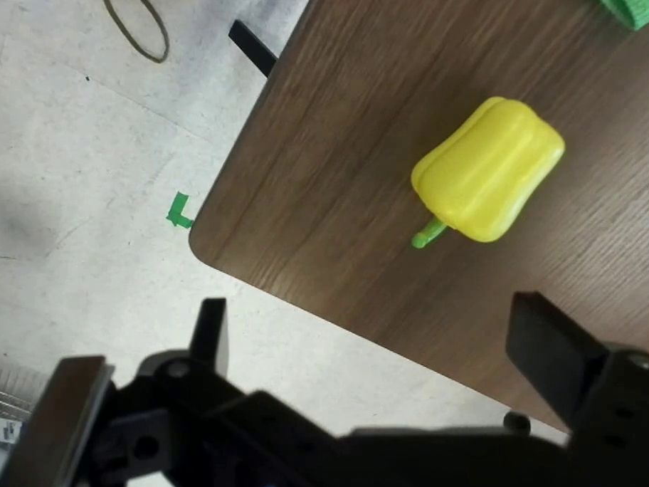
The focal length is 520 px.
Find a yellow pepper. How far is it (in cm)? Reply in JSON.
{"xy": [488, 171], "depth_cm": 21.8}
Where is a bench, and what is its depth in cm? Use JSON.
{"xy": [319, 206], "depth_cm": 28.0}
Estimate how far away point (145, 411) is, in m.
0.11
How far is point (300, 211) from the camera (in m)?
0.28
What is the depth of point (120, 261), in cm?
119.9
